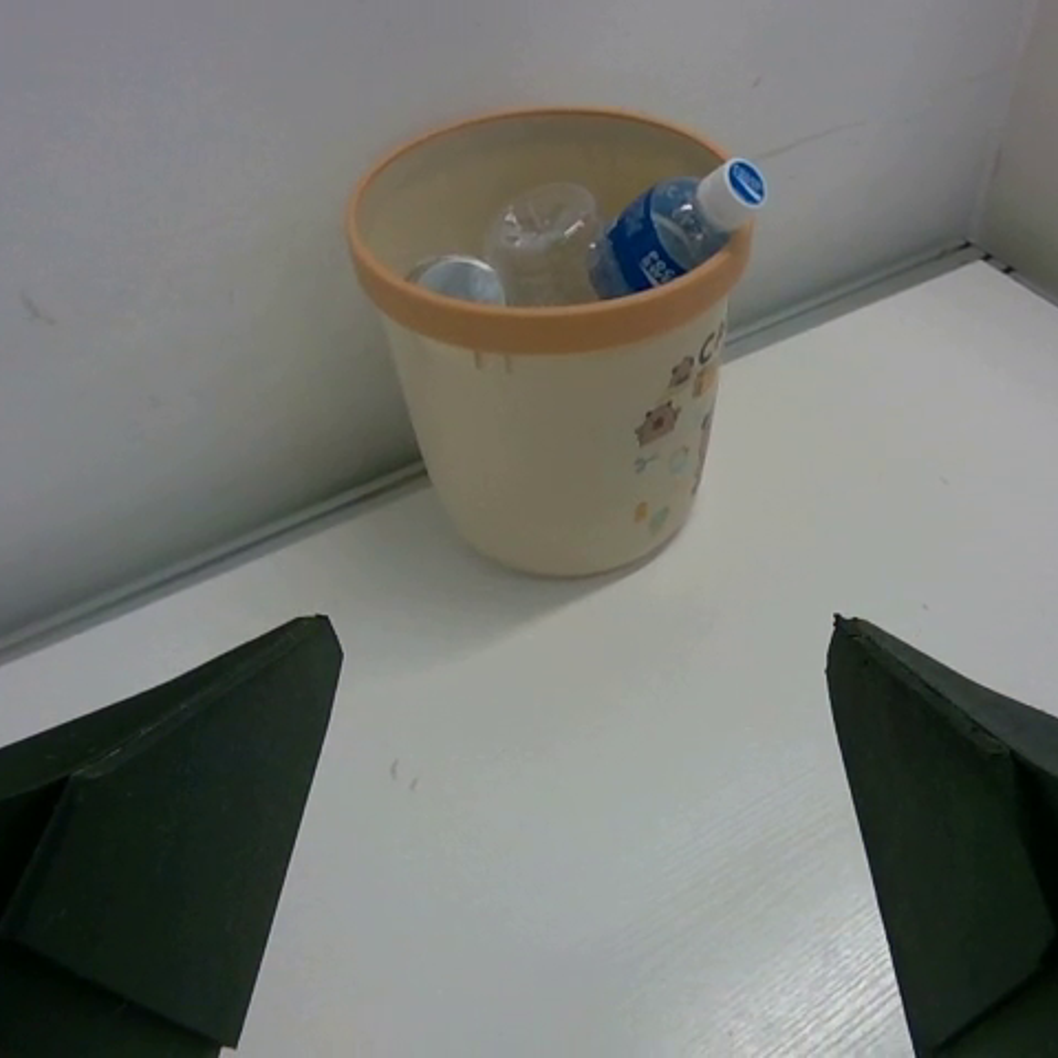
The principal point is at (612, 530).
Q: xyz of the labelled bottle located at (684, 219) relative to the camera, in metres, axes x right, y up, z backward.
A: (0.040, 0.170, -0.472)
